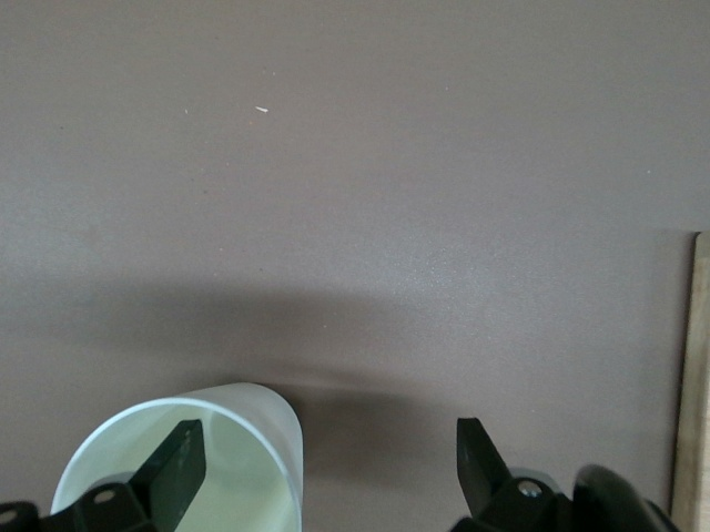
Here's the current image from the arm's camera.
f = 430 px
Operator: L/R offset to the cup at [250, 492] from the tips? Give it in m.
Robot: Just about 0.040 meters left.
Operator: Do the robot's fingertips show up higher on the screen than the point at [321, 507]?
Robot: Yes.
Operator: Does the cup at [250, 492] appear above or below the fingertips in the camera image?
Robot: The cup at [250, 492] appears below the fingertips in the camera image.
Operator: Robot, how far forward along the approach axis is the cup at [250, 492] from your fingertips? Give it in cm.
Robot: About 3.4 centimeters.
